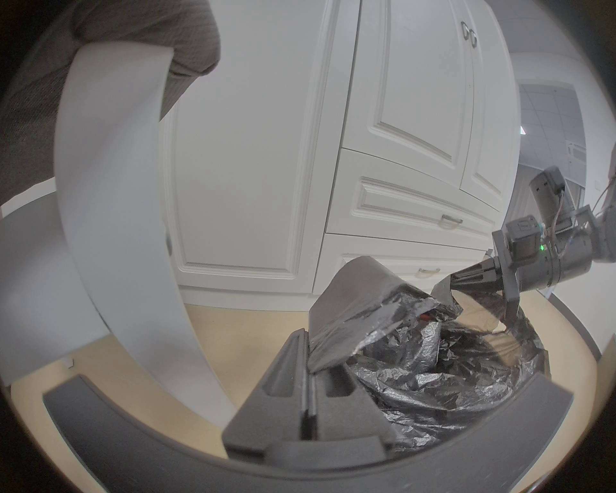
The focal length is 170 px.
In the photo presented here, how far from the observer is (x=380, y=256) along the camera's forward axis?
42.8 centimetres

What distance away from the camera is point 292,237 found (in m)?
0.364

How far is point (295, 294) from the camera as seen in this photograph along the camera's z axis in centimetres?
44.4

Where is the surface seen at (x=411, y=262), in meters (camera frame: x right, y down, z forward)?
(0.319, 0.045, 0.457)

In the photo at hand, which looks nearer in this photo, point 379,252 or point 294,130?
point 294,130

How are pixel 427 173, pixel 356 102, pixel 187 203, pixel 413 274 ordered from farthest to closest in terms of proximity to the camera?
pixel 413 274, pixel 427 173, pixel 187 203, pixel 356 102

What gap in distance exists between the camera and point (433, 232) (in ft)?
1.377

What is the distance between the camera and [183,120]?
221 millimetres

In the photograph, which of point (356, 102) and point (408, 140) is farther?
point (408, 140)

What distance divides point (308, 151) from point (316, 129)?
4.5cm

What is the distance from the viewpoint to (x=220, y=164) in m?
0.275

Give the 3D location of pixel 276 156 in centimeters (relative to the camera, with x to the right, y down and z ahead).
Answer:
(-5.7, -17.0, 28.6)

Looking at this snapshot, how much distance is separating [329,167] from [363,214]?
0.132 m

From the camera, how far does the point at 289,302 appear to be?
457 mm

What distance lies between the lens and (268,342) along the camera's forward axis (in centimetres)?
37.4

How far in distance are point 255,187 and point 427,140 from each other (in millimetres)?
412

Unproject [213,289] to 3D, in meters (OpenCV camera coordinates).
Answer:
(-0.250, 0.114, 0.401)

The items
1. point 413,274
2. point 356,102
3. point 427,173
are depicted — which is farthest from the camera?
point 413,274

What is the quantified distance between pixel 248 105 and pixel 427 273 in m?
0.672

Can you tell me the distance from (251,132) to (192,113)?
12.7 cm

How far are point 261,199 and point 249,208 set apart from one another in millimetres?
30

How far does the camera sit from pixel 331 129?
275mm

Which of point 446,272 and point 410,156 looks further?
point 446,272
